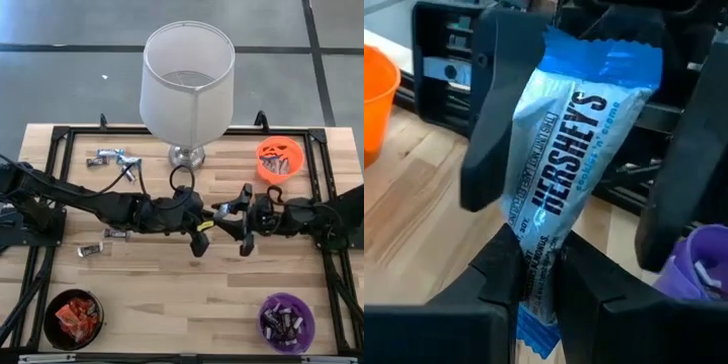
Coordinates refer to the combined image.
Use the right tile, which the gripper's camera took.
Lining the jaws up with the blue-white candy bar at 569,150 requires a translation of 1cm to the right and 4cm up.
